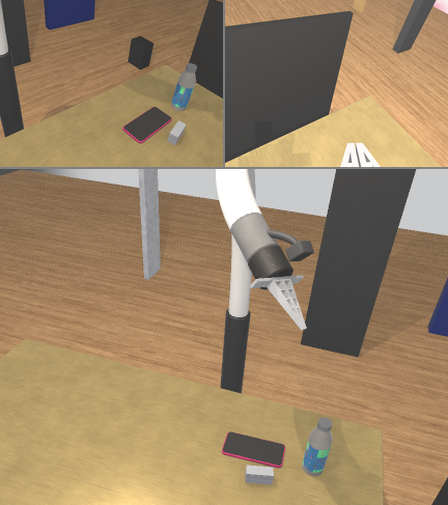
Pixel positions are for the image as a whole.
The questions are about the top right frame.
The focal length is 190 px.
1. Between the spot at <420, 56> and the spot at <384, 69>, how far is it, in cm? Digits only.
72.8
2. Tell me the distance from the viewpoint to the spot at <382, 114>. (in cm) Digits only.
66.2
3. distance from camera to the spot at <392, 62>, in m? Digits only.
2.365
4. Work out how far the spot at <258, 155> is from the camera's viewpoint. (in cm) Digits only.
49.4
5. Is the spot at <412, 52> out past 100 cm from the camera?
Yes.
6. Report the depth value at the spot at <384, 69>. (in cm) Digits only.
222.8
